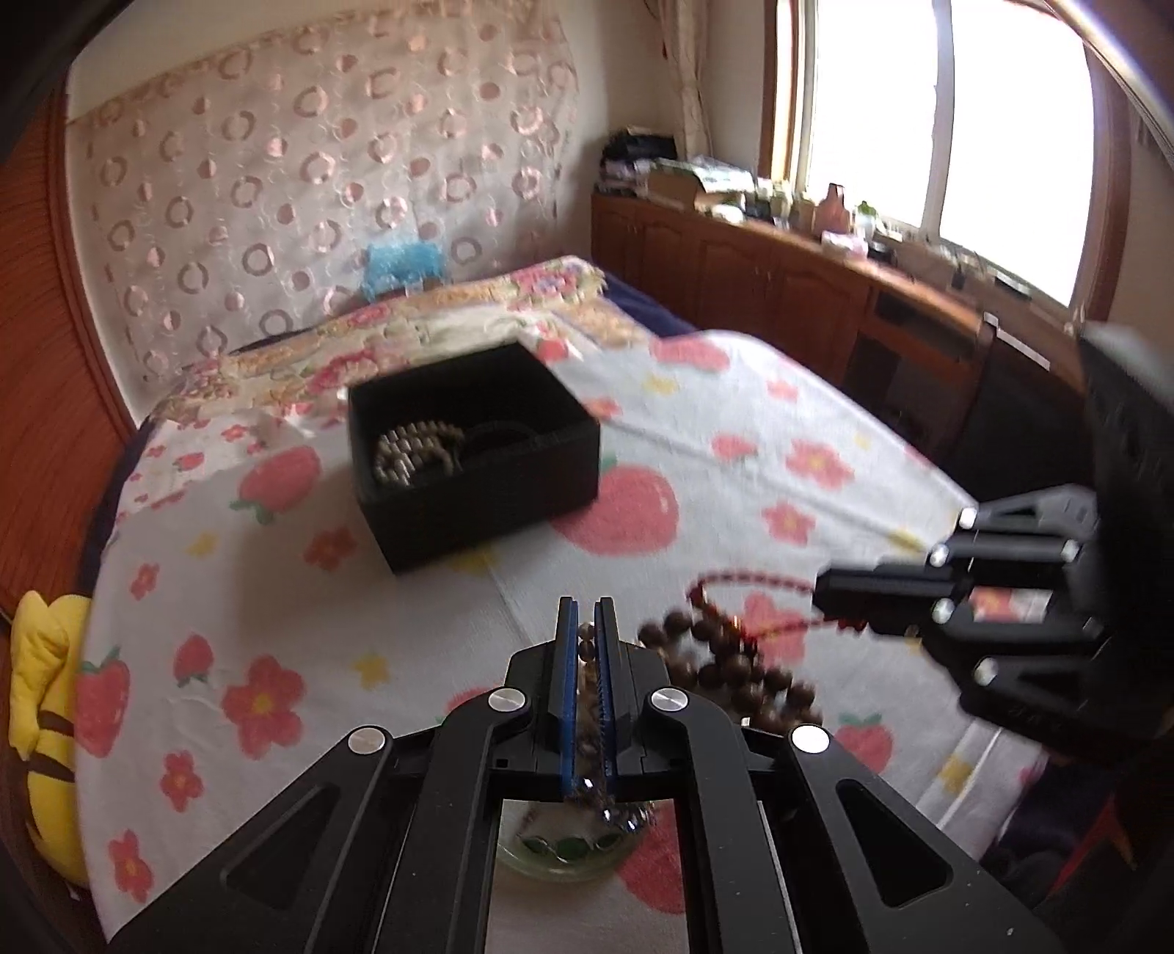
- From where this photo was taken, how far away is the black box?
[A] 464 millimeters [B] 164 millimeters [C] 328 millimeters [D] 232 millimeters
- [D] 232 millimeters
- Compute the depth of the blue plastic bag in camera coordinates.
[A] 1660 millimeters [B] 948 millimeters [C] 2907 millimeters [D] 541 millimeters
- [A] 1660 millimeters
